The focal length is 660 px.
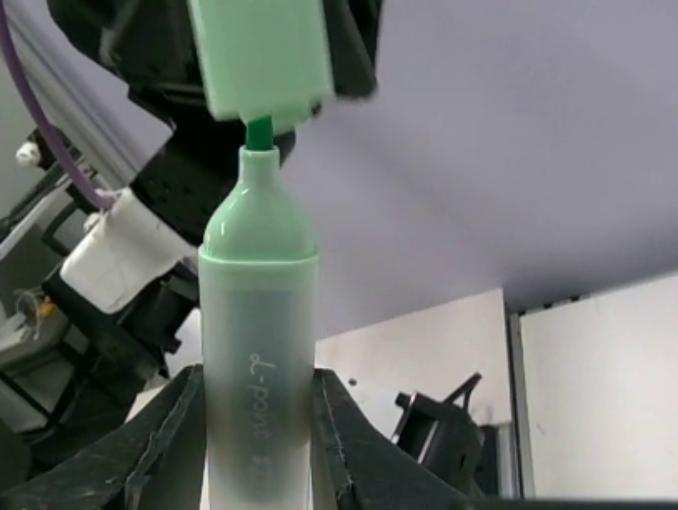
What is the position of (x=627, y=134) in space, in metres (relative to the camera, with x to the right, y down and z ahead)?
(0.271, -0.113, 0.647)

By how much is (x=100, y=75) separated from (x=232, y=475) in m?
0.598

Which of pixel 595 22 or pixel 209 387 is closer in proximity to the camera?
pixel 209 387

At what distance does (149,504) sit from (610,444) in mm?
576

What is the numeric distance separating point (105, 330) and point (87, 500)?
461mm

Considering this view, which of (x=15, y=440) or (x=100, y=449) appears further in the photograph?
(x=15, y=440)

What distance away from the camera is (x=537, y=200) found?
0.703 metres

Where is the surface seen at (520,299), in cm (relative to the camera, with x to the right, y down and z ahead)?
(21.3, 5.3, 78.9)

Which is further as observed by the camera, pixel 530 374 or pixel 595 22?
pixel 530 374

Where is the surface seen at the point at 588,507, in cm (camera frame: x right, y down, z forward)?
(1.3, 1.3, 3.5)

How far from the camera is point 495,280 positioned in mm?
779

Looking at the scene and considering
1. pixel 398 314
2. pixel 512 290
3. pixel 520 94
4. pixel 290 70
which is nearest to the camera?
pixel 290 70

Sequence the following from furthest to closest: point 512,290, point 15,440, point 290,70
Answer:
point 15,440 > point 512,290 > point 290,70

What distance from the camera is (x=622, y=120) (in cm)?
63.9

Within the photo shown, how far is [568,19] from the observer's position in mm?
590

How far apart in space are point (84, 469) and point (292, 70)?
7.7 centimetres

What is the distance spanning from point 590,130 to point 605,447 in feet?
0.964

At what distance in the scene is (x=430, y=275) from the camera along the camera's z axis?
2.587ft

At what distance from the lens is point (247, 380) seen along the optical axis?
0.440ft

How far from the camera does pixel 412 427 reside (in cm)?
50.8

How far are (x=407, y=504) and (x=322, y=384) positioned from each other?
56 millimetres

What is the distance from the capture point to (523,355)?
0.704 m

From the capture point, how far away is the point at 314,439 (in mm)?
136
